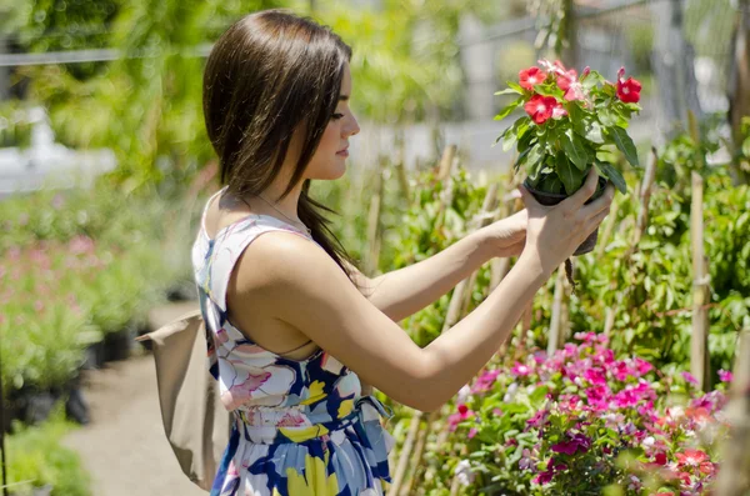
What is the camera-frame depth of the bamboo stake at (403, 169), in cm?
443.4
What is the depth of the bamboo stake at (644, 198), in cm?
296.6
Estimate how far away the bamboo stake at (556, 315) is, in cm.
297.4
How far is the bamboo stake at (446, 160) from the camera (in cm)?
379.7
